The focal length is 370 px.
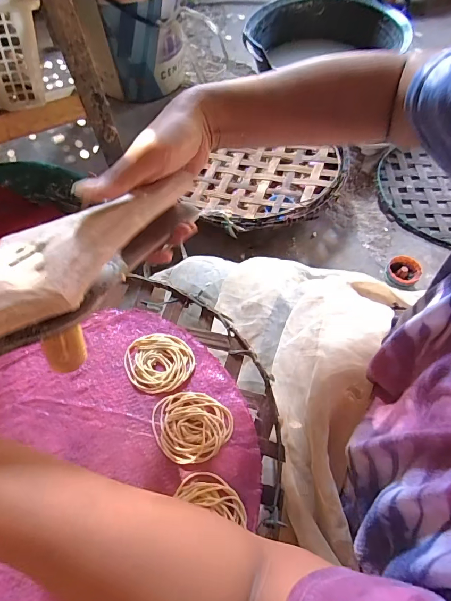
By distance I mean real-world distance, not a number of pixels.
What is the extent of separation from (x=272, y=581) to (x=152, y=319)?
0.943 ft

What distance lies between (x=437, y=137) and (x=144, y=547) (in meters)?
0.39

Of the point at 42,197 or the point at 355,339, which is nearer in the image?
the point at 355,339

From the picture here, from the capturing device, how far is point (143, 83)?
109.0cm

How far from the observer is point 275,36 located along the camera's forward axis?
1113mm

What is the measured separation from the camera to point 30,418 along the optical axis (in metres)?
0.39

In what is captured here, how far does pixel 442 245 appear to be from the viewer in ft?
2.68

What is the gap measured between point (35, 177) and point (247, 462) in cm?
72.1

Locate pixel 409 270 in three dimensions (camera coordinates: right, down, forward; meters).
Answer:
(0.370, -0.060, 0.742)

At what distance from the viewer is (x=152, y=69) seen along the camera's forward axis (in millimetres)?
1072

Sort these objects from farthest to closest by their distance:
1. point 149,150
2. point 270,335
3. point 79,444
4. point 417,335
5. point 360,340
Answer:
point 270,335 > point 360,340 > point 79,444 > point 417,335 > point 149,150

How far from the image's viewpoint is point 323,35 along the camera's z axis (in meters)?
1.17

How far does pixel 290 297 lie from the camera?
54.9cm

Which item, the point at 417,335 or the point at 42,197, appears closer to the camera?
the point at 417,335

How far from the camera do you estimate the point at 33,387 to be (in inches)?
15.71

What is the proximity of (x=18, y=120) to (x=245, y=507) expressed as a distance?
0.74 m

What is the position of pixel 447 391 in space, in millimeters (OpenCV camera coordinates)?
(168, 69, 280)

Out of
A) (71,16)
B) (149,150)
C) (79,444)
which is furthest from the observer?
(71,16)

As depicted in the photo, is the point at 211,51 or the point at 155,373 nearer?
the point at 155,373

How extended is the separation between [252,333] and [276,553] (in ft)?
0.98

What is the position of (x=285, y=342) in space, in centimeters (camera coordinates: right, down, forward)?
(7.8, 5.5, 48.2)

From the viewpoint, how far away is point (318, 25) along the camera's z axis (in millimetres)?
1141

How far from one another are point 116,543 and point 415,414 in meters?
0.25
